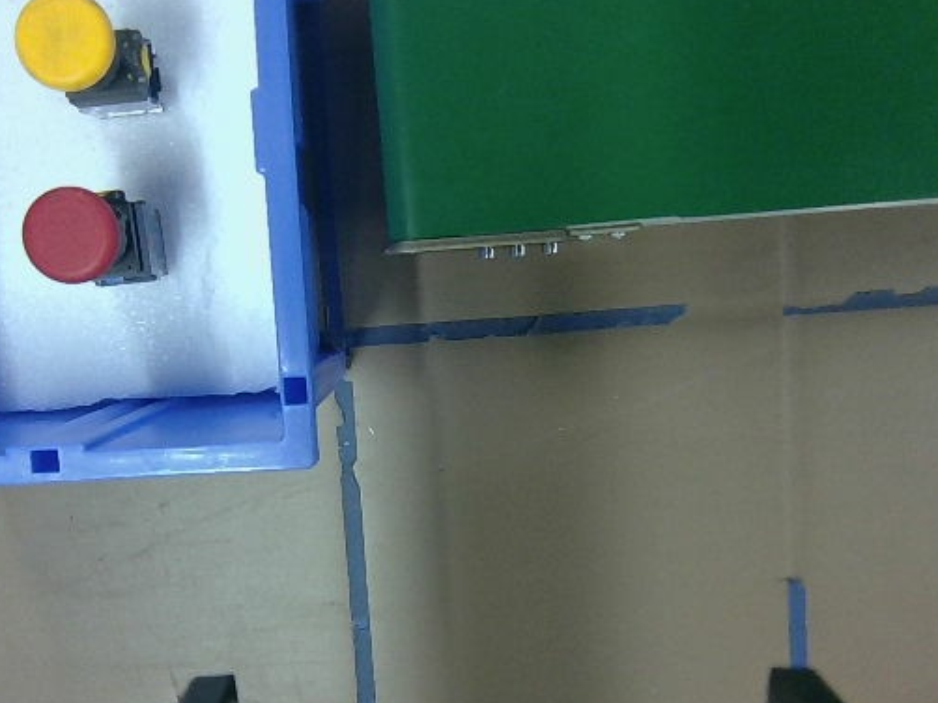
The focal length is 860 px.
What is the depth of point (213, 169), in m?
0.423
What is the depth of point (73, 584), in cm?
46.4
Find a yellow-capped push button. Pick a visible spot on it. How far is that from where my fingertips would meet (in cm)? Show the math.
Where the fingertips would meet: pixel (496, 695), depth: about 16.0 cm
Yellow-capped push button: pixel (64, 36), depth: about 34.0 cm
Forward = object depth - fingertip depth = 34.0 - 16.0 = 18.0 cm
Right of the fingertips: about -15.7 cm
Down from the fingertips: about -19.4 cm
Total distance = sqrt(forward^2 + right^2 + down^2) = sqrt(18.0^2 + (-15.7)^2 + (-19.4)^2) = 30.8 cm
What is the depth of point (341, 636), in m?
0.470
